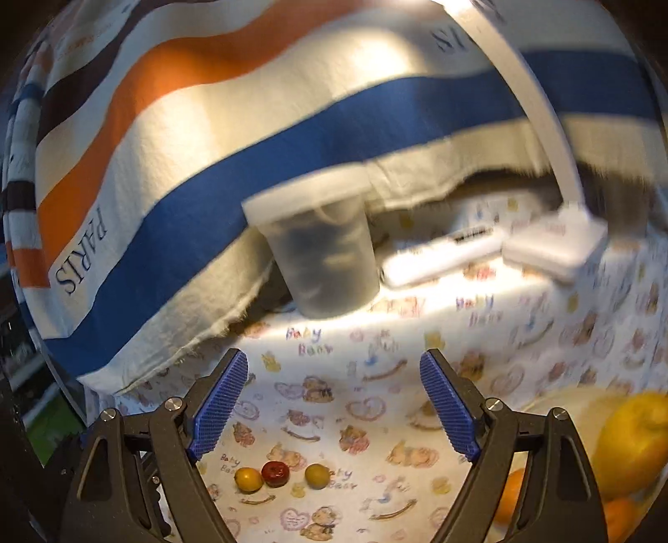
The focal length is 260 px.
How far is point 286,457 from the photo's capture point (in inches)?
8.96

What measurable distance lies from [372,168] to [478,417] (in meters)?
0.199

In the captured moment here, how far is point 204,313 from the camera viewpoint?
0.597 feet

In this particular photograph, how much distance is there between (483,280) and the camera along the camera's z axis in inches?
6.98

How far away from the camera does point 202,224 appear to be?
17.0 cm

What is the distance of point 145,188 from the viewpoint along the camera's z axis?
0.473 ft

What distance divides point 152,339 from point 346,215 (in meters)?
0.196

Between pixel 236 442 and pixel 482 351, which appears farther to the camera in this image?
pixel 236 442

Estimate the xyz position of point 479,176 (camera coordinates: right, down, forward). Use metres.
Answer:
(0.166, -0.121, 0.241)

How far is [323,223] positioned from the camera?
0.173m

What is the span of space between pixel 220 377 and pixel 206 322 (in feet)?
0.374

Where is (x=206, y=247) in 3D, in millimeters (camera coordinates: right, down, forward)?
(-96, -26, 174)

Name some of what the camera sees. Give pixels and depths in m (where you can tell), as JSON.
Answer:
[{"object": "lemon", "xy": [631, 439]}, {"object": "cream bowl", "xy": [559, 396]}, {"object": "lidded translucent tub", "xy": [321, 250], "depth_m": 0.184}]

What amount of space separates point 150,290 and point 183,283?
0.120 ft

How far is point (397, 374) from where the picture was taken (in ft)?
0.623

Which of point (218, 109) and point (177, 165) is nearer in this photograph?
point (177, 165)

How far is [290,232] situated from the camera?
0.177m
